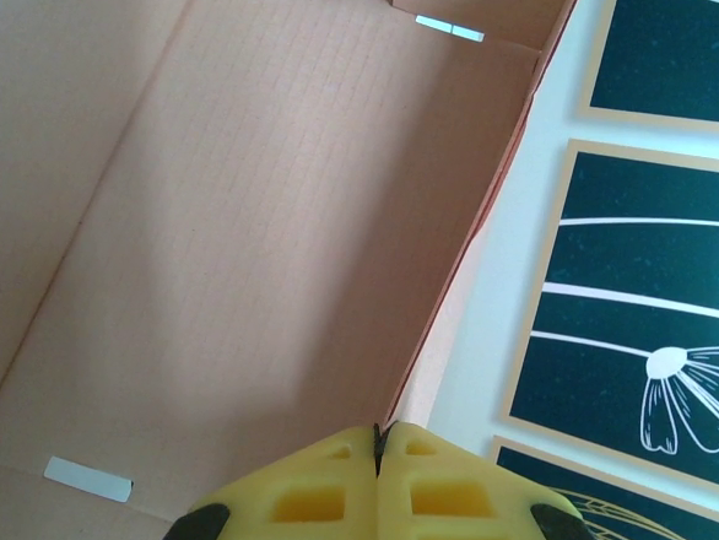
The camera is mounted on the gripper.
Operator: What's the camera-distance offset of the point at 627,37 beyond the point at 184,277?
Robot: About 12.7 inches further away.
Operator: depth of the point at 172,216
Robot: Roughly 4.8 inches.
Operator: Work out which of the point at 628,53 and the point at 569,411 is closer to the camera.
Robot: The point at 628,53 is closest.
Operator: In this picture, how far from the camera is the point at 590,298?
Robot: 19.9 inches.
